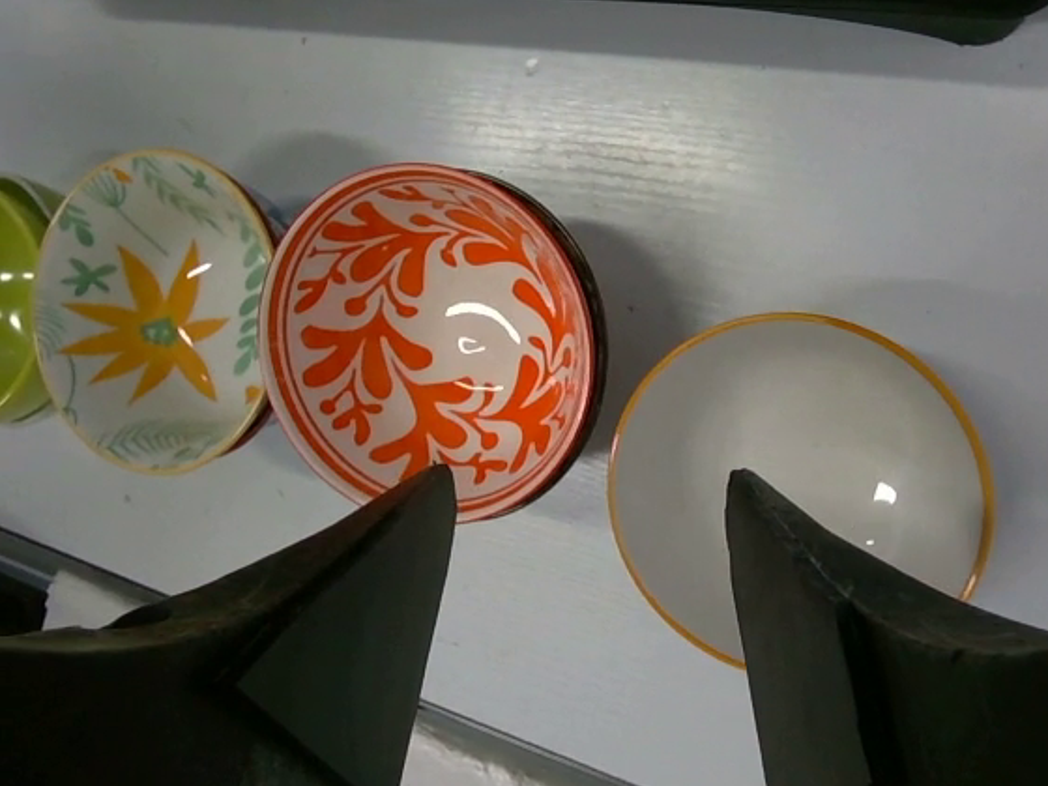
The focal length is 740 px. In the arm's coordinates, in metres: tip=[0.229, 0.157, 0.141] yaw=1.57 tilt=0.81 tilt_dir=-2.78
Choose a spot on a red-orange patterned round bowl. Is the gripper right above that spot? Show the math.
Red-orange patterned round bowl: at (433, 332)
Spot straight below the gripper: (719, 404)
Gap right in the picture ≈ -0.105 m
Gap up in the picture ≈ 0.024 m
Picture right, in the arm's axes = (cos(yaw), sin(yaw)) = (cos(1.57), sin(1.57)) = (0.001, 1.000)
Picture up, in the arm's axes = (-sin(yaw), cos(yaw)) = (-1.000, 0.001)
Move = gap right × picture right + gap up × picture up = -0.105 × (0.001, 1.000) + 0.024 × (-1.000, 0.001) = (-0.024, -0.105) m
Goal = tip + move = (0.229, 0.157) + (-0.024, -0.105) = (0.205, 0.052) m
Length of the move = √((-0.024)² + (-0.105)²) = 0.108 m
Lined up (within 0.02 m)? 0.108 ≥ 0.02, so no
